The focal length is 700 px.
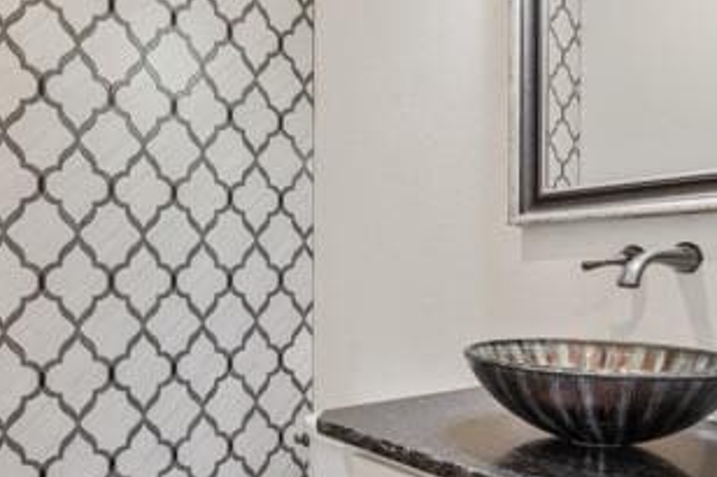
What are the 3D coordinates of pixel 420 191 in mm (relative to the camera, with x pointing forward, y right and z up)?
(1969, 163, 128)

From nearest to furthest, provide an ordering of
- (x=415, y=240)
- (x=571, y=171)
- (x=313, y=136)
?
(x=571, y=171), (x=415, y=240), (x=313, y=136)

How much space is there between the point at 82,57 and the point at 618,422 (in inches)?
64.0

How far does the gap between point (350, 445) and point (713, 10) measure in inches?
42.3

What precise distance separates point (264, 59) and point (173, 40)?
0.32 m

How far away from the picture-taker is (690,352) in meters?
1.30

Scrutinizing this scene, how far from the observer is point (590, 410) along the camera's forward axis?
41.7 inches

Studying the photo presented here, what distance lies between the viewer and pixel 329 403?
2278 millimetres

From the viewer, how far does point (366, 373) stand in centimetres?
213

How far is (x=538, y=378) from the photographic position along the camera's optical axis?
1.08 m

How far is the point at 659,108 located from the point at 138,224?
136 cm

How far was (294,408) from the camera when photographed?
231 centimetres

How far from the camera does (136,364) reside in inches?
77.2

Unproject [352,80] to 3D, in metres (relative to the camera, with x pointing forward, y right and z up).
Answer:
(2.24, -0.03, 0.50)

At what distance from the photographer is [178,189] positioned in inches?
81.3

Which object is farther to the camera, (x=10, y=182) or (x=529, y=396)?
(x=10, y=182)

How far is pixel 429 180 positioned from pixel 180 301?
2.68 feet

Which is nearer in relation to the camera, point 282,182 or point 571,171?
point 571,171

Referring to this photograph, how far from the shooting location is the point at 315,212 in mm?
2391

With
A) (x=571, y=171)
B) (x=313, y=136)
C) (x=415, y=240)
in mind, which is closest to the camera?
(x=571, y=171)

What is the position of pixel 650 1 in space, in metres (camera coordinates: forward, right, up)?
(1.52, 0.59, 0.48)

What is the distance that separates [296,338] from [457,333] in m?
0.68

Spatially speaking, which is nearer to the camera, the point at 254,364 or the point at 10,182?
the point at 10,182
